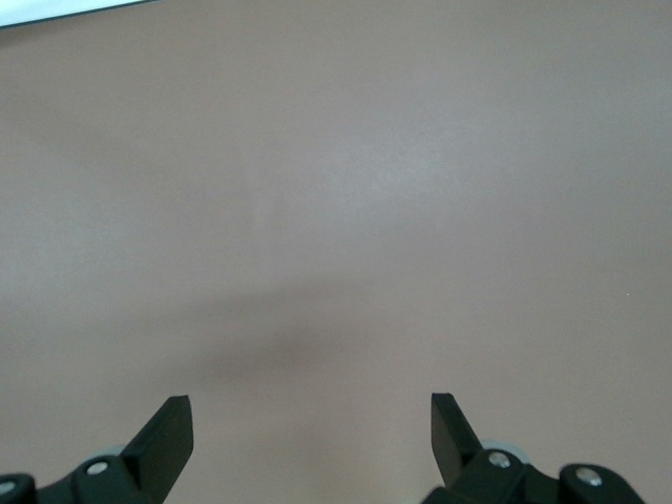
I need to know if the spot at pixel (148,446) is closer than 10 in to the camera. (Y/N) Y
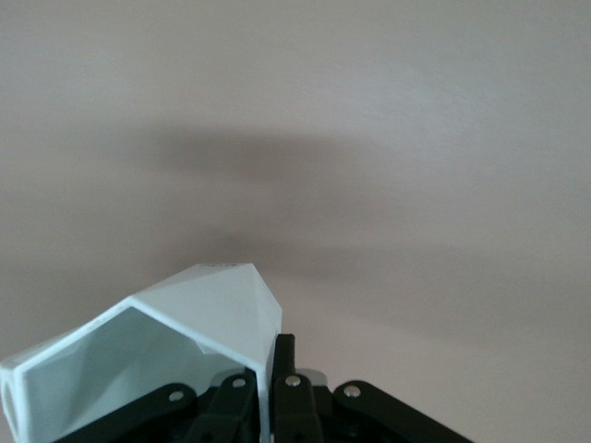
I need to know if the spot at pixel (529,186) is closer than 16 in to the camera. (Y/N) Y
